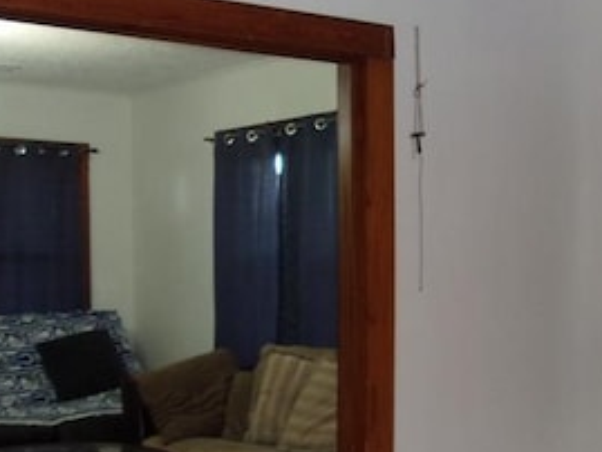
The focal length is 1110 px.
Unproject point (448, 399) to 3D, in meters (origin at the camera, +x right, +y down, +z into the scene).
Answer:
(0.51, 0.60, 3.83)

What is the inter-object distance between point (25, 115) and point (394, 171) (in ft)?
14.0

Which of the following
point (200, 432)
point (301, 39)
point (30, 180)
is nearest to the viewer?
point (301, 39)

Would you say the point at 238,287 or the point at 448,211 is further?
the point at 238,287

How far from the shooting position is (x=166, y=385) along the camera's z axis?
5894 mm

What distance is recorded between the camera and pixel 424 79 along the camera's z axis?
381cm

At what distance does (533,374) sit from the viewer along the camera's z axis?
4033mm

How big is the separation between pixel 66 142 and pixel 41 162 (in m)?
0.21

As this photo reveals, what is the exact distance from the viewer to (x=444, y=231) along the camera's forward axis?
151 inches

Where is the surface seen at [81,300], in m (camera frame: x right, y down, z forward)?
(-1.42, 0.50, 7.53)

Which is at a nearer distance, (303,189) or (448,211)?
(448,211)

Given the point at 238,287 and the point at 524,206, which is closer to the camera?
the point at 524,206

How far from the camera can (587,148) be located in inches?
165

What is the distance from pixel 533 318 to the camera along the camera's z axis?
13.2ft

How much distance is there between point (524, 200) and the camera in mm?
4034

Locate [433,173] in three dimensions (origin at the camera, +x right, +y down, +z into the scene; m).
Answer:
(0.45, -0.18, 3.82)

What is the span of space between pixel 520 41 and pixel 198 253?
3.38 metres

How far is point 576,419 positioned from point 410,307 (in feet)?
2.99

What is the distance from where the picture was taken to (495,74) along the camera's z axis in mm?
3976

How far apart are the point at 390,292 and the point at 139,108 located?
4335 millimetres

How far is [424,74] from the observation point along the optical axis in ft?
12.5

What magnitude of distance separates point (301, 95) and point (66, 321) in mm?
2253

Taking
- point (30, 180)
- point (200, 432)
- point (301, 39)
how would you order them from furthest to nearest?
point (30, 180) > point (200, 432) > point (301, 39)
